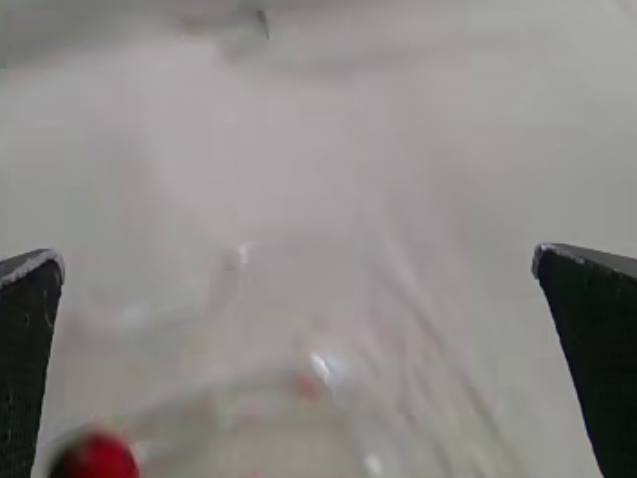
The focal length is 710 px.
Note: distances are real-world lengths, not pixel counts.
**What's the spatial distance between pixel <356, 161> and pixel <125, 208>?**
12.3 centimeters

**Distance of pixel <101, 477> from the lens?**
24.5 centimeters

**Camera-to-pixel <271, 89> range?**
40.4 centimeters

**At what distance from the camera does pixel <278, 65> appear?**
41.5 centimeters

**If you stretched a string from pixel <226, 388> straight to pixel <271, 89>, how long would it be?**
18.3 centimeters

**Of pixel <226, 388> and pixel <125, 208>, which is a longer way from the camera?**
pixel <125, 208>

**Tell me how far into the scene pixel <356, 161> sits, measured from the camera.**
37.7 centimeters

